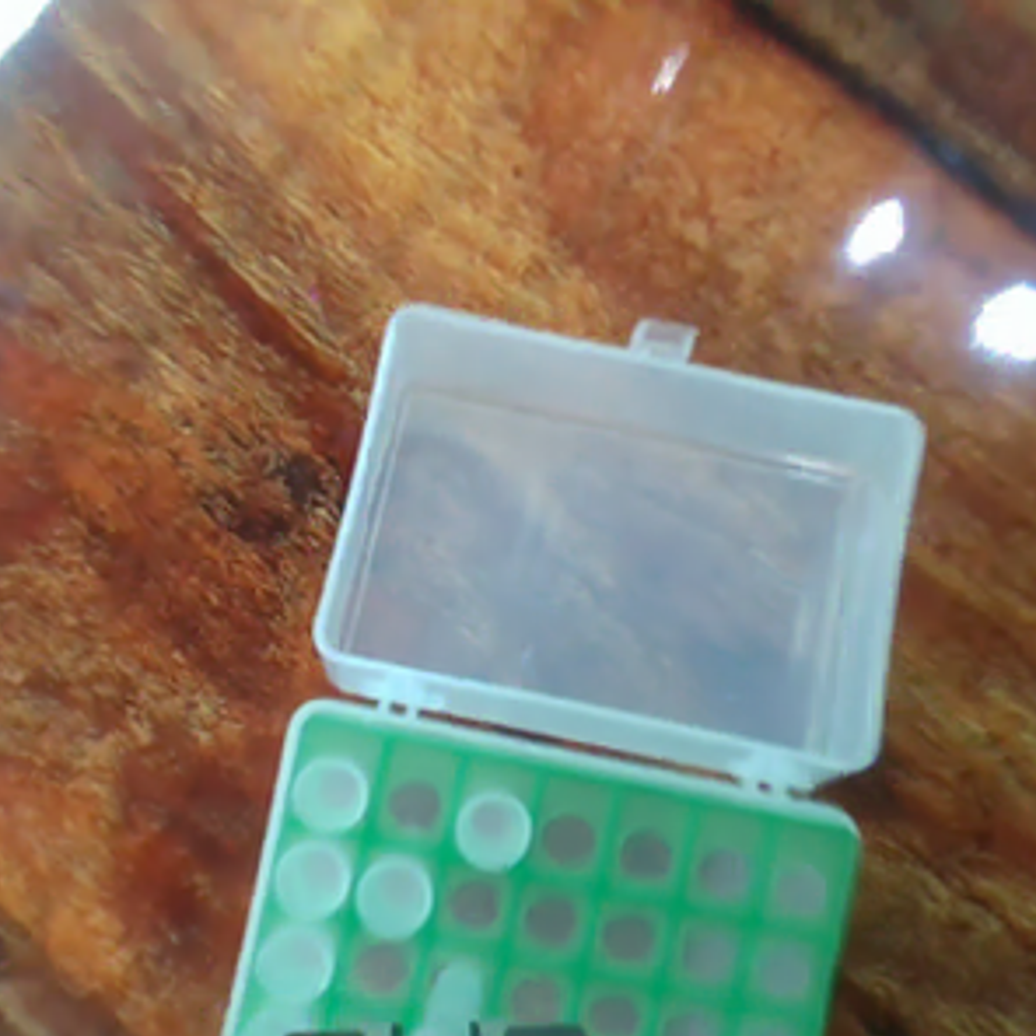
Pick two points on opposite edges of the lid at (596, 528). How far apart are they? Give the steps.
True size ≈ 13.9 cm
Opposite edges: (355, 476), (895, 593)
Size in pixels = √((895 − 355)² + (593 − 476)²) = 553 px
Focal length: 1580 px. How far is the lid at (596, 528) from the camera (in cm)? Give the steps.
Depth = focal length × true size ÷ size in pixels = 1580 × 13.9 ÷ 553 = 39.7 cm
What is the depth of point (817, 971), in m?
0.337
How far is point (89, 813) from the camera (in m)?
0.470
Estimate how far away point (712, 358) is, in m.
0.471
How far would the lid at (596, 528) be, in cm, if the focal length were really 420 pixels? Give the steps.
Depth = focal length × true size ÷ size in pixels = 420 × 13.9 ÷ 553 = 10.6 cm
